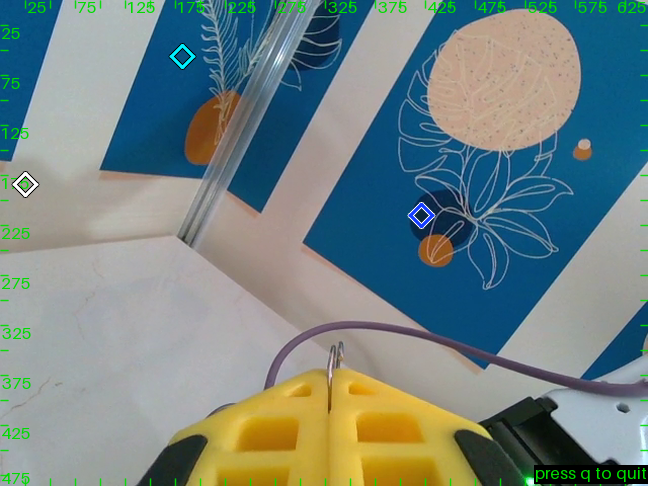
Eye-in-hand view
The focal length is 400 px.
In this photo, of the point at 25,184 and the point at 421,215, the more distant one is the point at 421,215.
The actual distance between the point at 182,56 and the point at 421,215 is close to 0.478m.
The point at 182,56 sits 0.612m from the camera.
